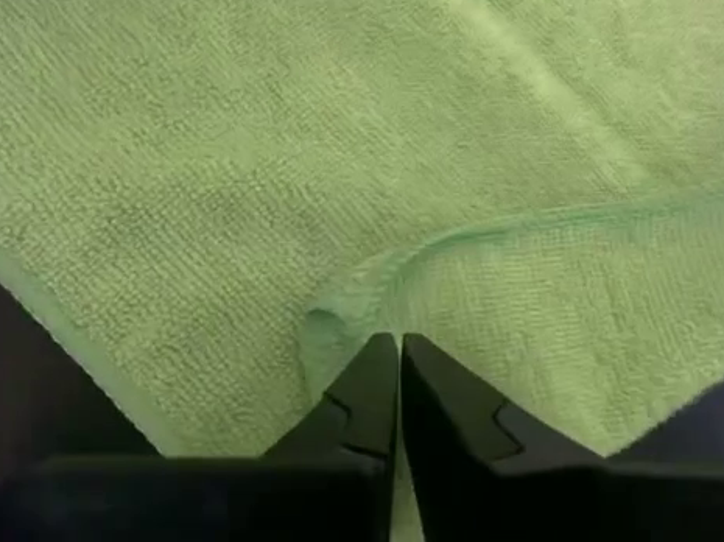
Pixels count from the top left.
Query: What's the horizontal offset of the green cloth at 187,147 from the tool tip in this view? Report lengths in m. Use a full sentence.
Result: In the left-right direction, the green cloth at 187,147 is displaced from the claw by 0.05 m left.
Query: Robot self-check: advance 0.04 m in gripper direction; still short of the green cloth at 187,147?
Result: no
Query: As seen by the hand camera, should the hand move up or down to line up on the green cloth at 187,147? Use a full sentence.
Result: From the wrist cam's viewpoint, getting the tool on the green cloth at 187,147 means going up.
